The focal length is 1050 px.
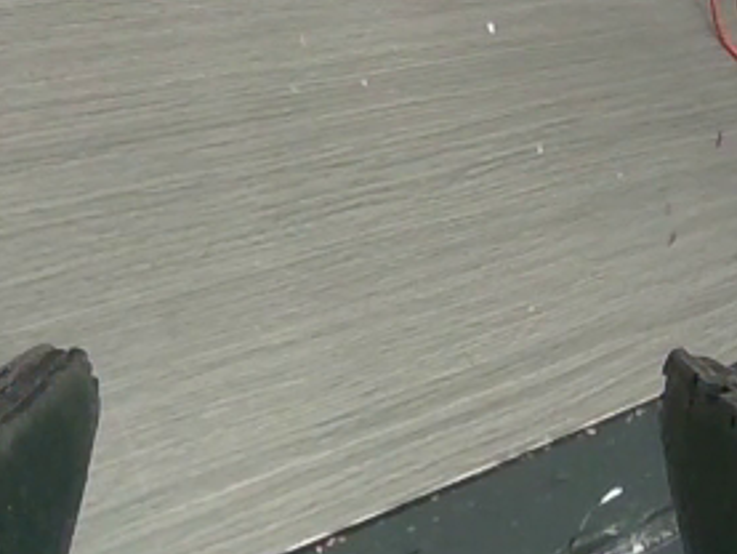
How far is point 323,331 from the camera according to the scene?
16.32 inches

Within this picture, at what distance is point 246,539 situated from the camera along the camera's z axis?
0.383 m

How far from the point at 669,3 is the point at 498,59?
0.424 feet

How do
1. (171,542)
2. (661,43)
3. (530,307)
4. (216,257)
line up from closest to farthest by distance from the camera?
(171,542) → (216,257) → (530,307) → (661,43)

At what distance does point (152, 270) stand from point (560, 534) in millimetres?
207

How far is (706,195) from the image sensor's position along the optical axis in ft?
1.765

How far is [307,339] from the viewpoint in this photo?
1.347ft

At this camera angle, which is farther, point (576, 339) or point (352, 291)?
point (576, 339)

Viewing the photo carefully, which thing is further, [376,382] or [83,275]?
[376,382]

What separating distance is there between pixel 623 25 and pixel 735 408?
45.2 centimetres

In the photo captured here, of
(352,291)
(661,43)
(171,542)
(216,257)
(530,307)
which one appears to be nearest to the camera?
(171,542)

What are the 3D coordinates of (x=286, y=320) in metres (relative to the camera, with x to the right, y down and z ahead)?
(-0.032, 0.017, 0.408)

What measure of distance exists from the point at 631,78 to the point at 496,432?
204mm

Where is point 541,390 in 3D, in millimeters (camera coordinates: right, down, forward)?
(76, 50, 461)

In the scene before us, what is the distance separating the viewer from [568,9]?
0.516m

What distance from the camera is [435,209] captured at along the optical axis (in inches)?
17.80

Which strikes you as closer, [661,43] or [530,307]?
[530,307]

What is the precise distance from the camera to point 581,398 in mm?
471

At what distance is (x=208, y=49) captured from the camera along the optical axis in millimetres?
415

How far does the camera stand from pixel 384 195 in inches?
17.38

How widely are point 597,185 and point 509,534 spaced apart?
0.567ft

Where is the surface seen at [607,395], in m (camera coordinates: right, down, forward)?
(0.110, 0.054, 0.478)

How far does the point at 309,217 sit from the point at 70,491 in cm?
28.7
